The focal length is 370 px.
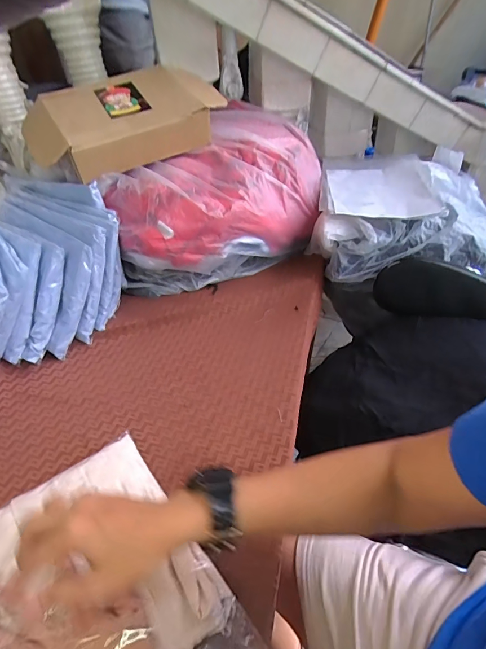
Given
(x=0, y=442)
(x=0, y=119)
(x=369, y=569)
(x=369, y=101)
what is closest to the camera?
(x=369, y=569)

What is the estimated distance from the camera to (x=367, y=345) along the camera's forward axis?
691 mm

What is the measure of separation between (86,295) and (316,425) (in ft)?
1.50

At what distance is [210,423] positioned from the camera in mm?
560

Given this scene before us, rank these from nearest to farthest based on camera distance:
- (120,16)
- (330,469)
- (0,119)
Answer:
(330,469), (0,119), (120,16)

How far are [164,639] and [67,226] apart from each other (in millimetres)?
594

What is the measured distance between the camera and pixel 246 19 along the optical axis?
756 millimetres

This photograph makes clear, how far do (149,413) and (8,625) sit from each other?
0.919 ft

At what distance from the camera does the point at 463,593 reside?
437 millimetres

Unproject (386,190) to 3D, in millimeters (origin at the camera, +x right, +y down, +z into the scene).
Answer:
(311, -290, 808)

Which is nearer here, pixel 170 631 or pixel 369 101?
pixel 170 631

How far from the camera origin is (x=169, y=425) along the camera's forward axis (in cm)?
56.1

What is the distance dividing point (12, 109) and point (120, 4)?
0.58 m

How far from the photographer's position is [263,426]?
0.55 m

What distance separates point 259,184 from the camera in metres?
0.72

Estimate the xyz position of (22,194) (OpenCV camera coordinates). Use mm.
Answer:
(-418, -245, 706)

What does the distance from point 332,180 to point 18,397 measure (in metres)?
0.76

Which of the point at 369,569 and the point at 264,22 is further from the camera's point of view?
the point at 264,22

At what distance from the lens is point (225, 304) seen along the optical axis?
757 mm

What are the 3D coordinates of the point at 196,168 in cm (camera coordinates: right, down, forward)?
(-8.9, -29.8, 71.2)

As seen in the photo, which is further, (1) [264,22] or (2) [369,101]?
(2) [369,101]

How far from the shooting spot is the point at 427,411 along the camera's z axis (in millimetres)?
547

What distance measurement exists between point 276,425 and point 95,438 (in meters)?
0.27
